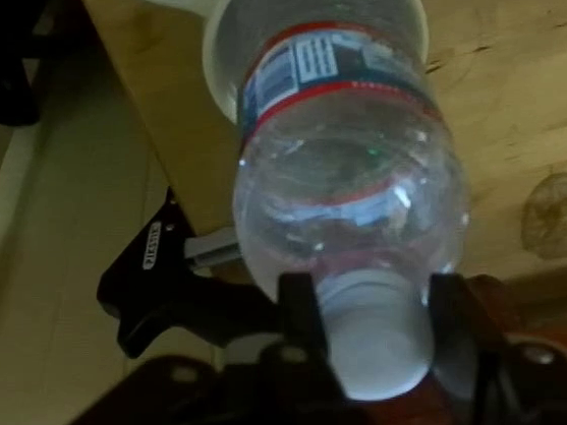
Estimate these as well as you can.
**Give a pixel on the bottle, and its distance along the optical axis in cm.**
<349, 171>, 18.4 centimeters

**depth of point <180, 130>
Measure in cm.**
40.1 centimeters

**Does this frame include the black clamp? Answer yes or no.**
yes

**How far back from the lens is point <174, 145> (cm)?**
40.7 centimeters

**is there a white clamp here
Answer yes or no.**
no

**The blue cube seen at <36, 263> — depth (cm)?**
blue cube not visible

